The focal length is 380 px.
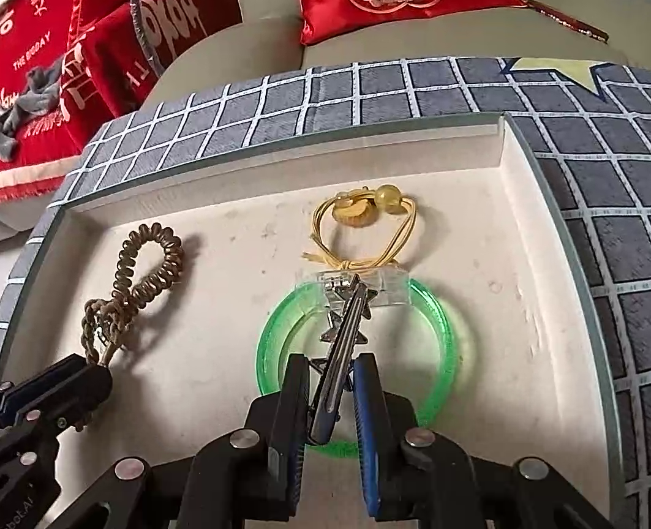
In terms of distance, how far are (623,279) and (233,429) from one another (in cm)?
18.4

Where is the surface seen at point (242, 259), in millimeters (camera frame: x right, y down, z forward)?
(-42, -3, 189)

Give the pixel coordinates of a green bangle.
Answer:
(436, 326)

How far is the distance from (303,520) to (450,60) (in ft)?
1.028

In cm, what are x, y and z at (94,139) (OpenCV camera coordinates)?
(-26.0, -14.2, 35.0)

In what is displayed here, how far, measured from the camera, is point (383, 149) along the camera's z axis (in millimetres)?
181

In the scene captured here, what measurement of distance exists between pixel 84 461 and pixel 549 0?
886mm

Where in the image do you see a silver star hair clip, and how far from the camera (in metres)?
(346, 326), 0.133 metres

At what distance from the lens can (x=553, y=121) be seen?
0.196 metres

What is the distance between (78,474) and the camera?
141 mm

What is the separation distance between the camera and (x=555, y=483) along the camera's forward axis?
55 mm

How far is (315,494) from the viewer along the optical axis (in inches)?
4.71

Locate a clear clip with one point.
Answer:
(387, 288)

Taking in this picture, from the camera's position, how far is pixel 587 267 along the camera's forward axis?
0.141 meters

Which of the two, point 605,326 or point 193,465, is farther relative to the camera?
point 605,326

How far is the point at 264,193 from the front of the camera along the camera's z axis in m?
0.209

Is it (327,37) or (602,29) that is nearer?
(602,29)

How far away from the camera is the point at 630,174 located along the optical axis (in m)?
0.160

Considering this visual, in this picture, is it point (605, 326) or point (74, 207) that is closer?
point (605, 326)

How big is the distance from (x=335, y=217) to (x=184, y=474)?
137 mm
